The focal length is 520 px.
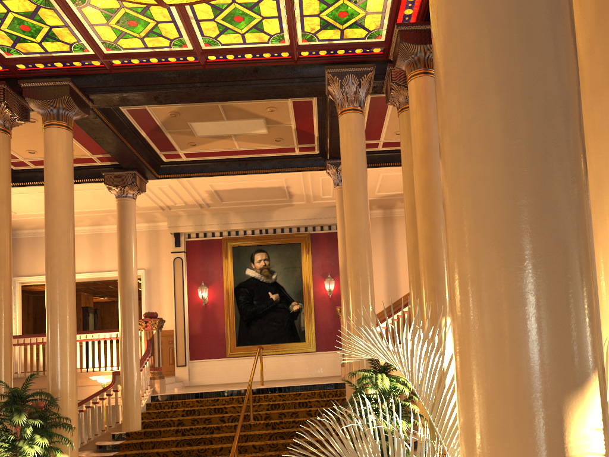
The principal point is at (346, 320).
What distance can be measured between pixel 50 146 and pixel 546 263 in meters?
7.44

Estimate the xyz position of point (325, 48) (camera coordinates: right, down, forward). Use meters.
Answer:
(-0.31, -3.59, 6.83)

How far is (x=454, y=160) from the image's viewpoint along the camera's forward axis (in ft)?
4.10

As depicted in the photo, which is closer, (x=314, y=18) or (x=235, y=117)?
(x=314, y=18)

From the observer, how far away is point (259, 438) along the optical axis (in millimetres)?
9394

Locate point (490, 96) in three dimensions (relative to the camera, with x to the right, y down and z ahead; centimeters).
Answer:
(33, -51, 118)

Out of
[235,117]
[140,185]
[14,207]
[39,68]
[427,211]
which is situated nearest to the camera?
[427,211]

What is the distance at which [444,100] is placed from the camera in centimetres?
129

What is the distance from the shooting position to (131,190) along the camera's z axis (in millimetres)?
9986

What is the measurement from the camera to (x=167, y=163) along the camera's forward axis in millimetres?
10364

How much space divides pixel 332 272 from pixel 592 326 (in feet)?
45.7

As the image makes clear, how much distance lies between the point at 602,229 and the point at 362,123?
5453 millimetres

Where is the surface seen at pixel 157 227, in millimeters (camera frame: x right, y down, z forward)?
(-5533, -2720, 15119)

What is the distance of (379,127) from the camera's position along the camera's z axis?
9.47 metres

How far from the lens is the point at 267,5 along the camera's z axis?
19.7 feet

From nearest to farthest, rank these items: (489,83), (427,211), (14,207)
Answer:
(489,83)
(427,211)
(14,207)

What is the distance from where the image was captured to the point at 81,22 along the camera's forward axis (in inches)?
239

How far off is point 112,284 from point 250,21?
1188 cm

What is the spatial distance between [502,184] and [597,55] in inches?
55.9

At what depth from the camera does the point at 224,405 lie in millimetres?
10553

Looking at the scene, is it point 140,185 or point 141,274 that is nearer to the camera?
point 140,185

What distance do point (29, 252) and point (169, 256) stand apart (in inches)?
158
